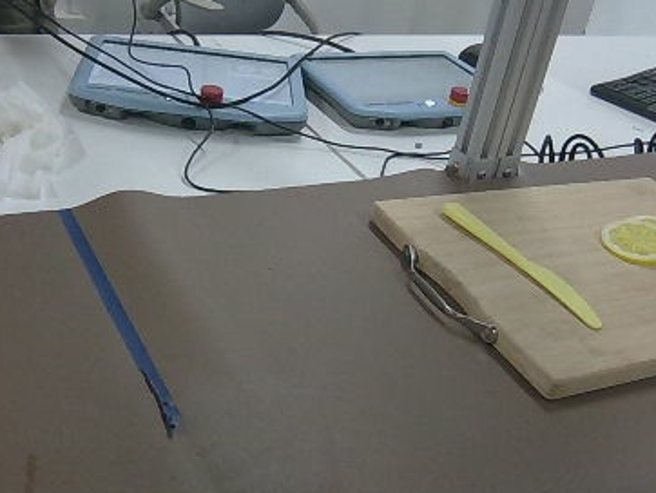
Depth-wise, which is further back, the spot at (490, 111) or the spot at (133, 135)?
The spot at (133, 135).
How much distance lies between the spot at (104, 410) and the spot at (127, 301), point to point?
106 mm.
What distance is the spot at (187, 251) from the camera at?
619 mm.
